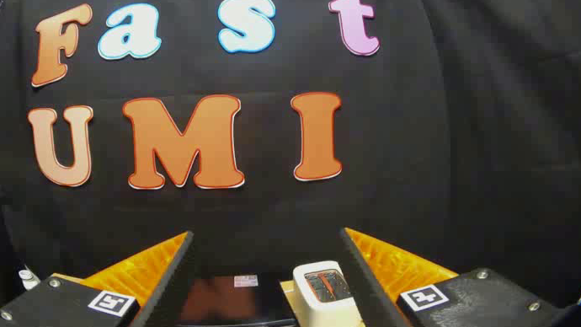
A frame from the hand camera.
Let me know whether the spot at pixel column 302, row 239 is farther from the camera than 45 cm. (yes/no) yes
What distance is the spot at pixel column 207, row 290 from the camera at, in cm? about 47.1 cm
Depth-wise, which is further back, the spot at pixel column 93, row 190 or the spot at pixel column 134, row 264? the spot at pixel column 93, row 190
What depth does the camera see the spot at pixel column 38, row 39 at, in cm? about 59.4 cm
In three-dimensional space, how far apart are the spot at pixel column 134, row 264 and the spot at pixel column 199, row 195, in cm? about 69.2 cm
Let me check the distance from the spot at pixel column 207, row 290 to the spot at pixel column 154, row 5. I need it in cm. about 96.0 cm
